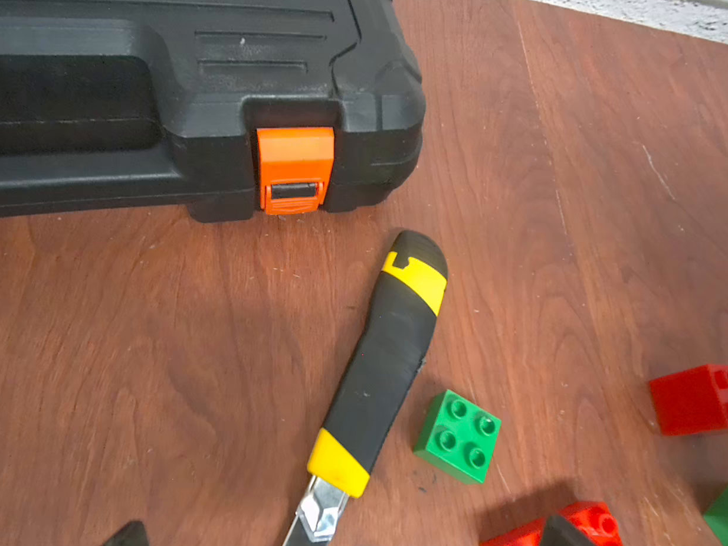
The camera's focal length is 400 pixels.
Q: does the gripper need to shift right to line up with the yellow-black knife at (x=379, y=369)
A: yes
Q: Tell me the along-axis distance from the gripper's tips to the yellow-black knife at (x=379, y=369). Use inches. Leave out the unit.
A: 4.1
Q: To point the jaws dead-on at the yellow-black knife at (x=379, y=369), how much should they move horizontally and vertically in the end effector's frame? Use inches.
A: 0.6 right / 1.2 down
